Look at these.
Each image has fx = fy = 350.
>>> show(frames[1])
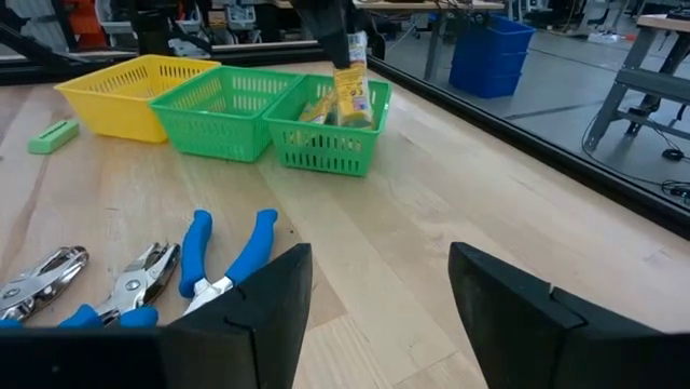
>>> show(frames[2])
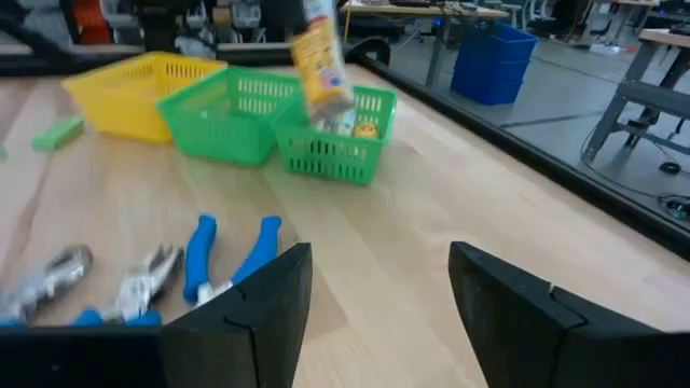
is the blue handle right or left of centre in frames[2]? left
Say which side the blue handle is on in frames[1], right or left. left
